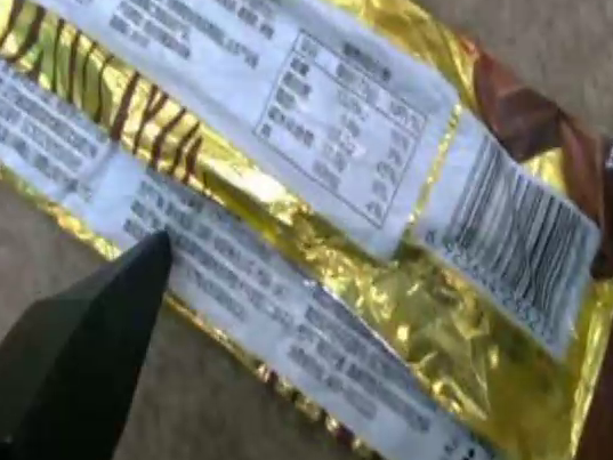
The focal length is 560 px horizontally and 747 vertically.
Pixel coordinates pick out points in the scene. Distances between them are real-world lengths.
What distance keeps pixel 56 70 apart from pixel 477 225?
10.0 centimetres

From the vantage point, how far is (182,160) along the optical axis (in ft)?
0.42

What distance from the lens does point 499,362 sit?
0.12 metres

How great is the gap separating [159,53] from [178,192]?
0.080 feet

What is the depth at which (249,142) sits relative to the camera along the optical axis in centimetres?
12.7

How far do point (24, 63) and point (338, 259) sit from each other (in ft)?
0.27

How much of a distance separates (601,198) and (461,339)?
1.60 inches

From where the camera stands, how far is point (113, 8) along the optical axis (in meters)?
0.13

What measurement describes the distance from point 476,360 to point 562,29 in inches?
2.38

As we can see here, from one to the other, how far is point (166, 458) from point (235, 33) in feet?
0.24

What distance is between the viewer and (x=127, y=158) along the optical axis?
0.434 ft

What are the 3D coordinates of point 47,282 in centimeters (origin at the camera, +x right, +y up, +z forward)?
(-5.7, -0.8, 13.1)

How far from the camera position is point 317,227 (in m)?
0.13

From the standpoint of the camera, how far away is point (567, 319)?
12.2cm

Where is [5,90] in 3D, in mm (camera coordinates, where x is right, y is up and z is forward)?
(-71, 25, 136)

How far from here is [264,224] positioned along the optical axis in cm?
12.8

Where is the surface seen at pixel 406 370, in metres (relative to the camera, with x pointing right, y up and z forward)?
(0.022, -0.023, 0.123)

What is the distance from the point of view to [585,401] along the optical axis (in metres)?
0.12
